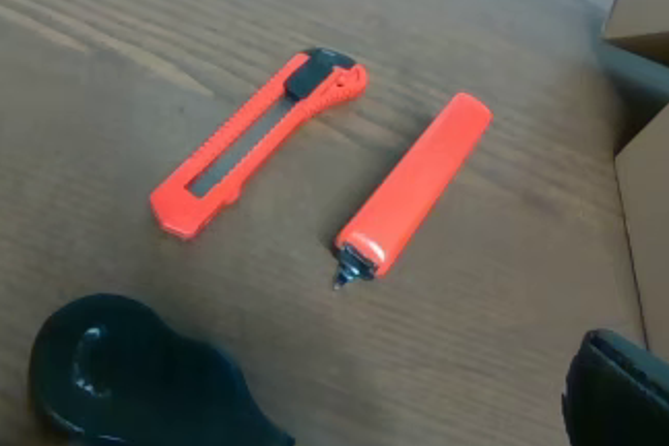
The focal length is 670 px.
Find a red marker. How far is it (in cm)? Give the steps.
Location: (380, 228)
Edge pixels: (386, 178), (428, 211)
Apparent size = √((428 - 386)² + (211 - 178)²) = 53 px
Actual size ≈ 2.1 cm
Depth = focal length × actual size / apparent size = 670 × 2.1 / 53 = 26.5 cm
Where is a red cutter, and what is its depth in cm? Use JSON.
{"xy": [321, 81], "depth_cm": 32.5}
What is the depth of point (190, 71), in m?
0.33
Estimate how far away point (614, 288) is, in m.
0.31
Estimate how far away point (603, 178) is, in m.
0.36
